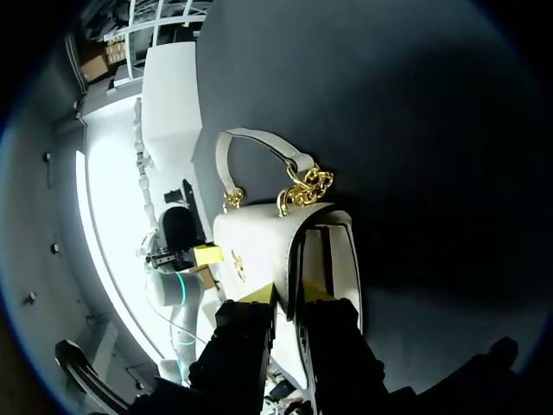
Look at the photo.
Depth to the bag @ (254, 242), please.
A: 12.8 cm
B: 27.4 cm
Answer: A
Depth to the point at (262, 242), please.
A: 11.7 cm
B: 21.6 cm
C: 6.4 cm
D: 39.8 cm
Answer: A
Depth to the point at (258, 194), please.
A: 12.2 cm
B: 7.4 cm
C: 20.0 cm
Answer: C
